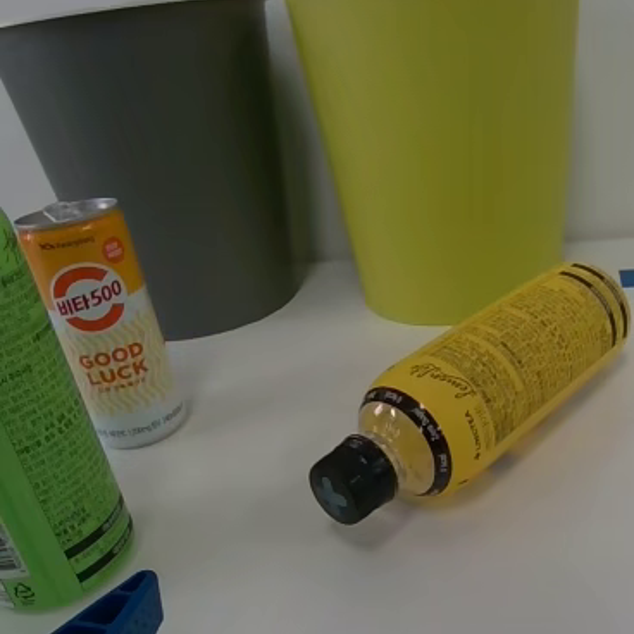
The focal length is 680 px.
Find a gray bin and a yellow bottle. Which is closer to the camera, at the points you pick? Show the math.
Gray bin: pixel (173, 180), depth ≈ 46.9 cm
Yellow bottle: pixel (509, 372), depth ≈ 30.5 cm
Compare the depths: 30.5 < 46.9
Closer: yellow bottle
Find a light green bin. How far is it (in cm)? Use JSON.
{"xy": [448, 128], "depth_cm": 41.3}
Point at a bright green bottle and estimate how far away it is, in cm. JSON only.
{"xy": [45, 455], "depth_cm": 25.7}
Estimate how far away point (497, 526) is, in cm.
29.4
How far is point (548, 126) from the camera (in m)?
0.44
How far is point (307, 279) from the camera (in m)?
0.62
